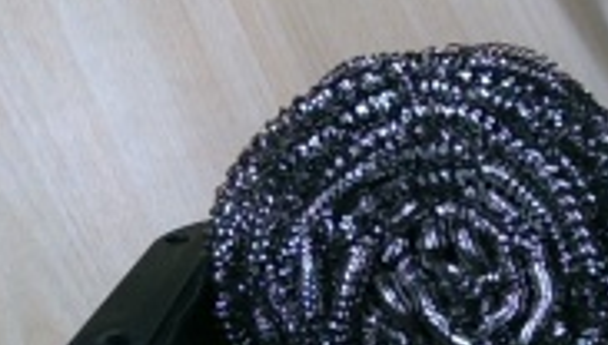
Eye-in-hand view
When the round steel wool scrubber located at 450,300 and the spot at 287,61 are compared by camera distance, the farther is the spot at 287,61.
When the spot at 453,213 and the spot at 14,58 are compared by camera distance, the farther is the spot at 14,58.
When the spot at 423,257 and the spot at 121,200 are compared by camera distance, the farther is the spot at 121,200.
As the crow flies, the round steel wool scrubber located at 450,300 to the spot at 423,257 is 0.005 m.
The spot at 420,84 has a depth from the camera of 0.073 m.
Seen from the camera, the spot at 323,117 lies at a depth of 0.075 m.
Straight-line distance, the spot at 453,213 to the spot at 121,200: 0.128 m.
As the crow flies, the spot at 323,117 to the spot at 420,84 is 0.010 m.
